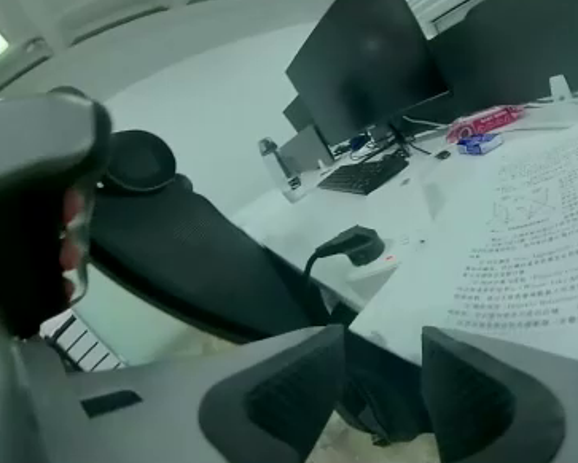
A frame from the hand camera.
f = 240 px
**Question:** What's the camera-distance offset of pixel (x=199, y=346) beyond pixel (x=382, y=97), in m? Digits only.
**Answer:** 1.92

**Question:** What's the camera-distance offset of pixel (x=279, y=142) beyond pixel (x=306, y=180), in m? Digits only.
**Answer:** 1.49

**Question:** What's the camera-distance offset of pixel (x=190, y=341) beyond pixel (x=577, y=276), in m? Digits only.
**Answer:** 2.60

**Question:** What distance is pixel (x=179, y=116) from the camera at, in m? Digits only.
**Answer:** 2.51

